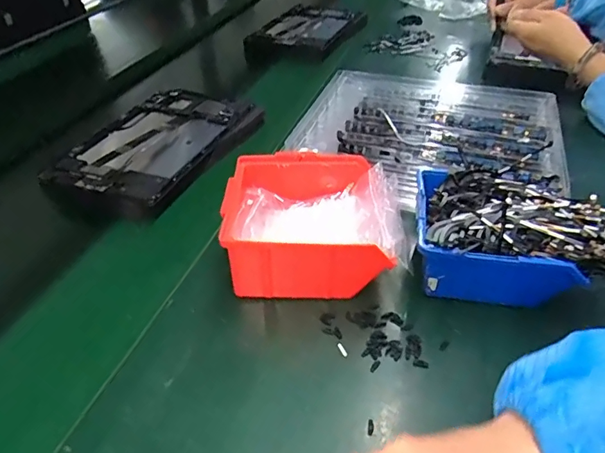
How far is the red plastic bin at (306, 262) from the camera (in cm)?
41.7
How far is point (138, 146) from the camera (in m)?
0.56
